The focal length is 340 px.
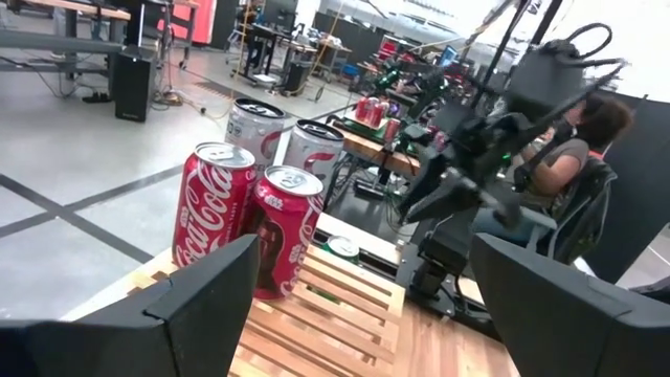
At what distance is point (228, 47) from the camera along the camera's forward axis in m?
5.39

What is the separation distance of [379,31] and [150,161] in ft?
12.02

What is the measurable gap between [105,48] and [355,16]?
3143mm

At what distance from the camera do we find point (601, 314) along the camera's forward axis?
0.197ft

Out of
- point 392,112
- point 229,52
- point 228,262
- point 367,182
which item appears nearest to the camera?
point 228,262

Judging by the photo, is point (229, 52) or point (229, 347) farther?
point (229, 52)

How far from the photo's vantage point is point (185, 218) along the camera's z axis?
1.018ft

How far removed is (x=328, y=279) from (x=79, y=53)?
3837 millimetres

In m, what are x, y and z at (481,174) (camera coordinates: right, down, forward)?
(0.161, -0.019, 0.377)

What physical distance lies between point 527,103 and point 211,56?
6.18 meters

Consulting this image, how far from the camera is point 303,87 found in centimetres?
525.1

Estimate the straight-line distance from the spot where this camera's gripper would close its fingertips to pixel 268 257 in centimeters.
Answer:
20.3

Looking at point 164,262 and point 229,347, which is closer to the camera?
point 229,347

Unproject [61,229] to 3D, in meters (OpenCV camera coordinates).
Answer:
(-1.358, 0.190, 1.651)

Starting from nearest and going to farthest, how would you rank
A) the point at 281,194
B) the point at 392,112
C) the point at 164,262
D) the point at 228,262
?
1. the point at 228,262
2. the point at 281,194
3. the point at 164,262
4. the point at 392,112

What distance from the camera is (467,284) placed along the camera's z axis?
2.650 ft

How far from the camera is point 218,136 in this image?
134.56 inches

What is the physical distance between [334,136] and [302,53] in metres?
5.15

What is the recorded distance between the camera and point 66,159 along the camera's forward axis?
2210 millimetres

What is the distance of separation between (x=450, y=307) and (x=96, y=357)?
2.346 ft

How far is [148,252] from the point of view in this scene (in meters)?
1.70

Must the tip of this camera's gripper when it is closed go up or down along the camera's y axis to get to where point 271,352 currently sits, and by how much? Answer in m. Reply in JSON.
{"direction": "down", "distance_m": 0.118}

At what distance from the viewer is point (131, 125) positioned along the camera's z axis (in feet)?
9.81

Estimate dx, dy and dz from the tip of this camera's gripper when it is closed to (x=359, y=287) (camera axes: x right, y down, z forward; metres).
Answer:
(0.017, 0.095, 0.293)

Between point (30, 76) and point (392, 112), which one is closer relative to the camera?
point (392, 112)

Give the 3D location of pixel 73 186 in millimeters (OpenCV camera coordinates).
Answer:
(-1555, -25, 1982)

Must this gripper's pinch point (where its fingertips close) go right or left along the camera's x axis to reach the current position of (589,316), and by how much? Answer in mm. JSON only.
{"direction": "right", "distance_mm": 37}
